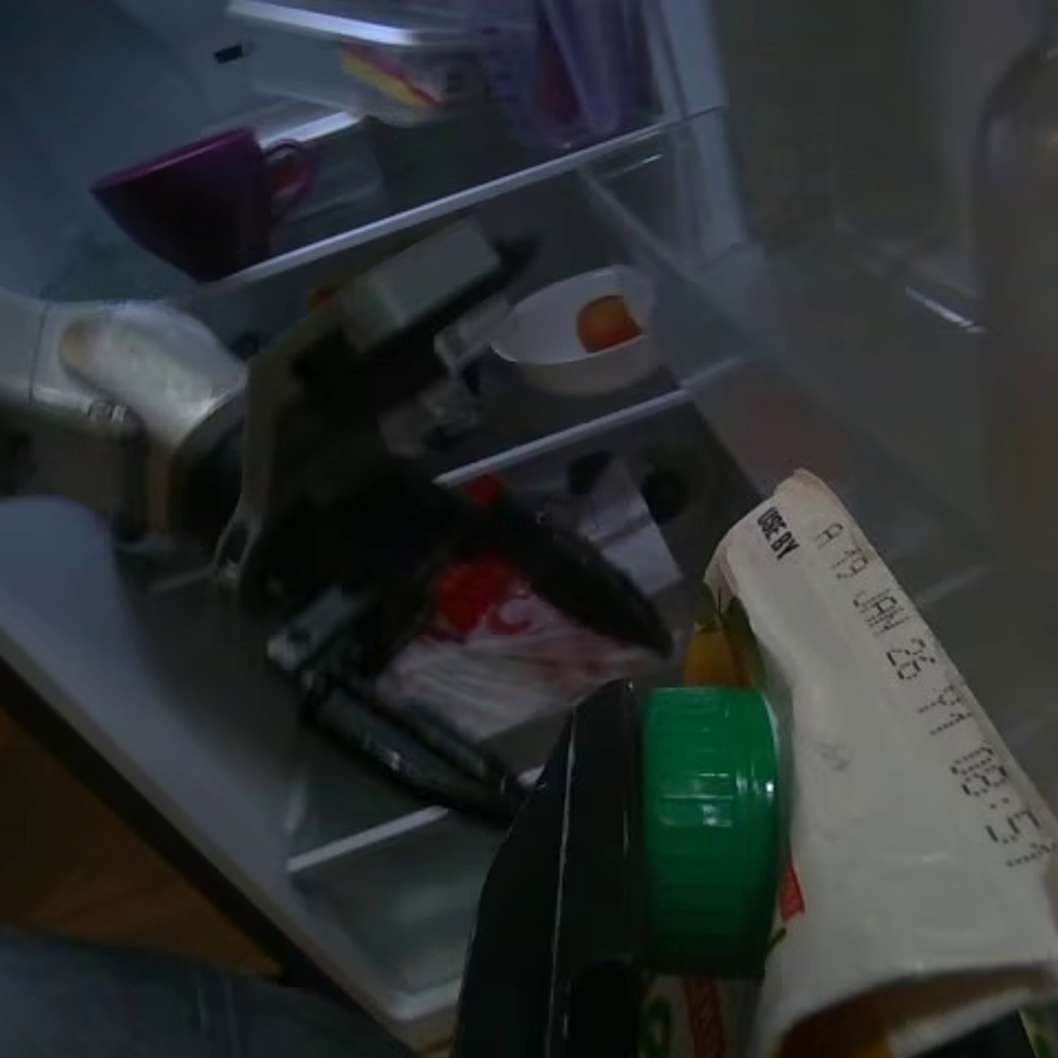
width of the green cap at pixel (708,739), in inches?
Around 0.4 in, I'd say.
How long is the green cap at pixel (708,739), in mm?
close to 24 mm
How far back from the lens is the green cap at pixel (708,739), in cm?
About 7.8 cm.
